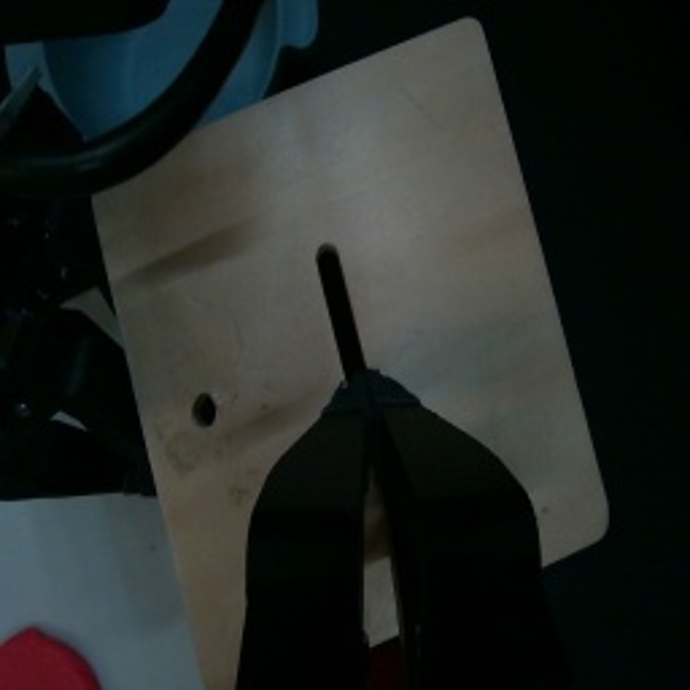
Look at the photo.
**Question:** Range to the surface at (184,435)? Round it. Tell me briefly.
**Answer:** In camera coordinates, the surface at (184,435) has a depth of 13 cm.

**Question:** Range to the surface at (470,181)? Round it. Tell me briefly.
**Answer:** In camera coordinates, the surface at (470,181) has a depth of 14 cm.

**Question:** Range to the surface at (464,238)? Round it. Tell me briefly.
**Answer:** In camera coordinates, the surface at (464,238) has a depth of 13 cm.

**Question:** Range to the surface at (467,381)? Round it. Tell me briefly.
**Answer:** In camera coordinates, the surface at (467,381) has a depth of 13 cm.

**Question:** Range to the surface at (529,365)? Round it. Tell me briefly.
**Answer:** In camera coordinates, the surface at (529,365) has a depth of 13 cm.

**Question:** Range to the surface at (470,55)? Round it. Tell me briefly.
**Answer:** In camera coordinates, the surface at (470,55) has a depth of 14 cm.

